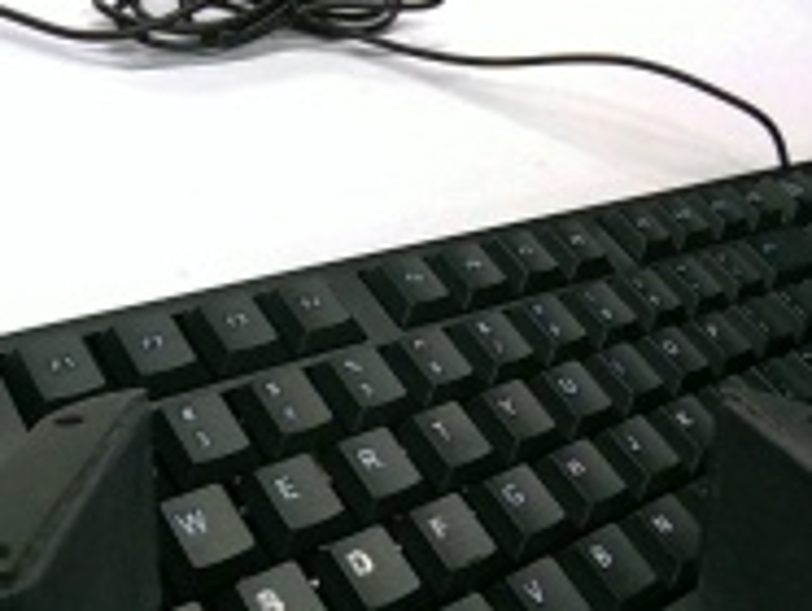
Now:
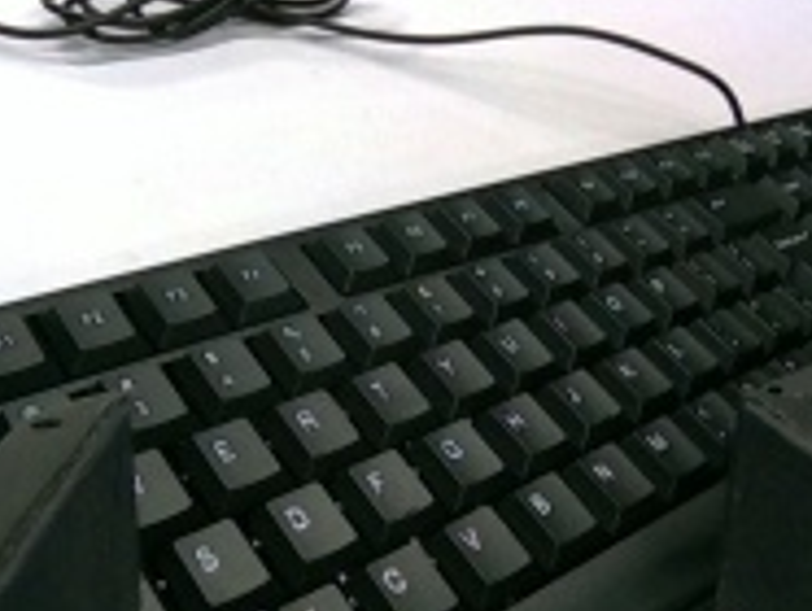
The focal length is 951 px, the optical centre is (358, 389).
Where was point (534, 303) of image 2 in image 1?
[592, 344]
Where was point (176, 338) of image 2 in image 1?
[236, 365]
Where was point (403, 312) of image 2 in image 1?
[463, 347]
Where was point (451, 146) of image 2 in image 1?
[499, 172]
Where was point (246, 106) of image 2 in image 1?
[295, 121]
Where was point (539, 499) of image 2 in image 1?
[600, 551]
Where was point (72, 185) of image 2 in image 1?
[121, 195]
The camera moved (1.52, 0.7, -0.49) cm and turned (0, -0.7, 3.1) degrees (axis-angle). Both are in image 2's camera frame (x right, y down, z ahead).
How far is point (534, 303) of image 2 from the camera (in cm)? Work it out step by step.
Match in image 1: (592, 344)
Lens distortion: small
Corrected for the turn = (592, 344) rotated by (0, 0.7, -3.1) degrees = (602, 331)
Disparity in x = 602 − 534 = 68 px
Pixels from centre = 602 − 358 = 244 px
Depth = (focal length × move right − pixels from centre × move ahead) ÷ disparity = (951 × 1.52 − 244 × (-0.49)) ÷ 68 = (1445.52 − (-119.56)) ÷ 68 = 1565.08 ÷ 68 = 23.0 cm
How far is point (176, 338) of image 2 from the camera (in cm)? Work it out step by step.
Match in image 1: (236, 365)
Lens distortion: small
Corrected for the turn = (236, 365) rotated by (0, 0.7, -3.1) degrees = (247, 371)
Disparity in x = 247 − 176 = 71 px
Pixels from centre = 247 − 358 = -111 px
Depth = (focal length × move right − pixels from centre × move ahead) ÷ disparity = (951 × 1.52 − (-111) × (-0.49)) ÷ 71 = (1445.52 − 54.39) ÷ 71 = 1391.13 ÷ 71 = 19.6 cm
